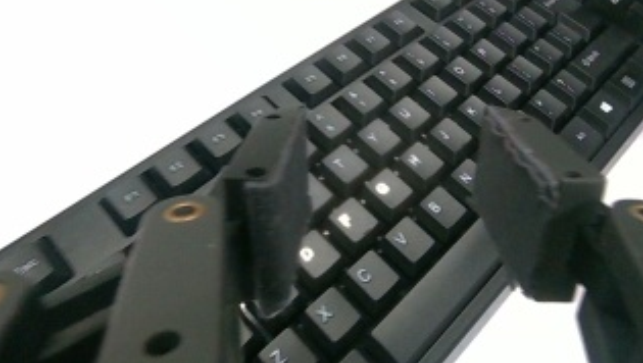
Give me the range from the camera to the spot at pixel column 380, row 353. I need it in mm. No need to be exact. -> 138 mm
I'm trying to figure out if the spot at pixel column 590, row 3 or the spot at pixel column 458, row 174 is closer to the camera. Which? -> the spot at pixel column 458, row 174
40 mm: is the spot at pixel column 519, row 255 farther than that from the camera? Yes or no? -> yes
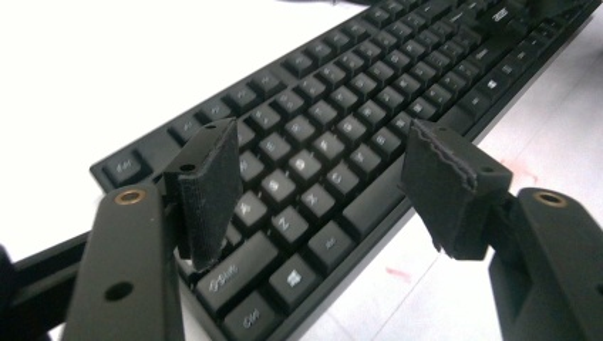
Give me the range from the camera to the spot at pixel column 414, row 57. I need it in mm. No need to be exact. -> 217 mm
I'm trying to figure out if the spot at pixel column 24, row 112 or the spot at pixel column 255, row 324 is closer to the camera. Which? -> the spot at pixel column 255, row 324
430 mm: is the spot at pixel column 110, row 149 farther than that from the camera? Yes or no? -> no
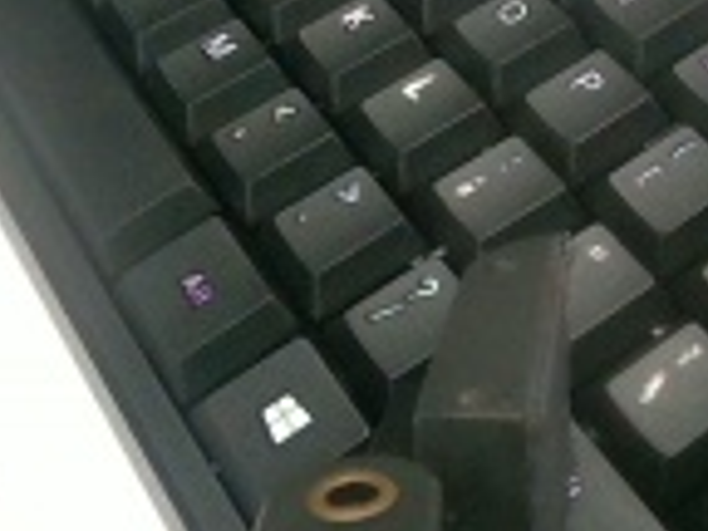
Give me the range from the camera to the spot at pixel column 218, row 430. I need it in mm. No need to be exact. -> 134 mm
I'm trying to figure out if the spot at pixel column 204, row 317 or the spot at pixel column 292, row 81 is closer to the camera. Which? -> the spot at pixel column 204, row 317
80 mm: is the spot at pixel column 272, row 282 farther than that from the camera? Yes or no? -> yes
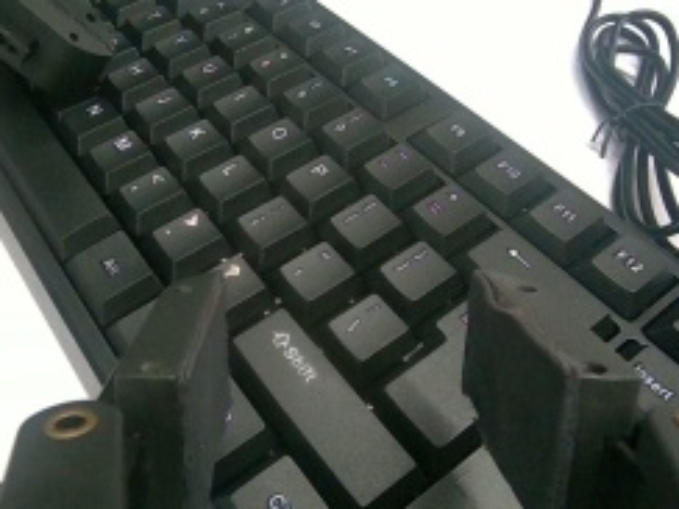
Give me the range from the camera to the spot at pixel column 510, row 310. I need it in mm. No need to be exact. -> 86 mm
I'm trying to figure out if the spot at pixel column 173, row 496 or the spot at pixel column 349, row 346 is closer to the camera. Which? -> the spot at pixel column 173, row 496
510 mm: is the spot at pixel column 357, row 4 farther than that from the camera? Yes or no? -> no
